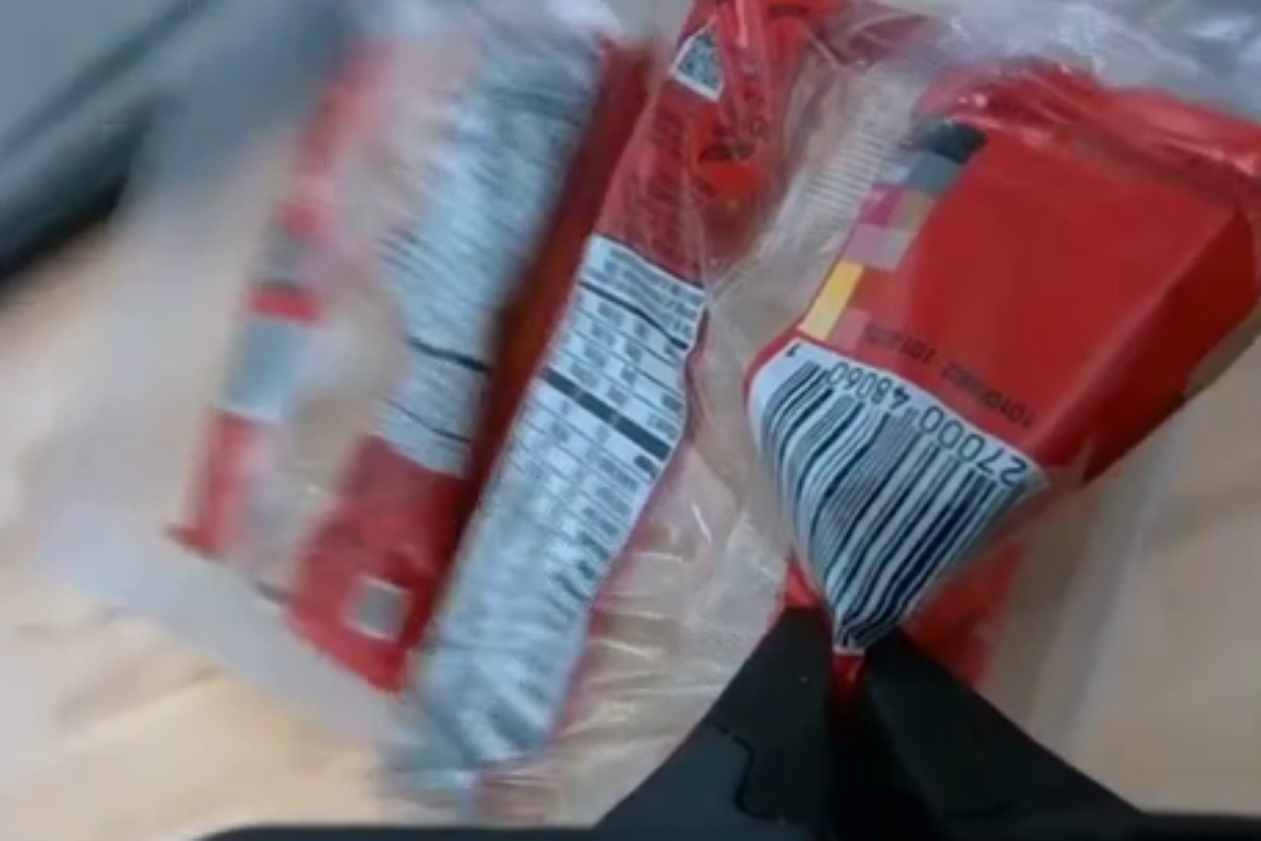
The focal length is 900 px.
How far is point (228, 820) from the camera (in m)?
0.23
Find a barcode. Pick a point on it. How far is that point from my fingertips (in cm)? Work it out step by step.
Where the fingertips would meet: at (813, 645), depth ~ 10.9 cm
Barcode: at (897, 477), depth ~ 9.5 cm
Ahead = object depth - fingertip depth = 9.5 - 10.9 = -1.4 cm
Right of the fingertips ~ 0.8 cm
Down from the fingertips ~ -2.0 cm
Total distance = sqrt(ahead**2 + right**2 + down**2) = sqrt((-1.4)**2 + 0.8**2 + (-2.0)**2) = 2.6 cm
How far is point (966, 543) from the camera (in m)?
0.09
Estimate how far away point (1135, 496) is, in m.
0.18
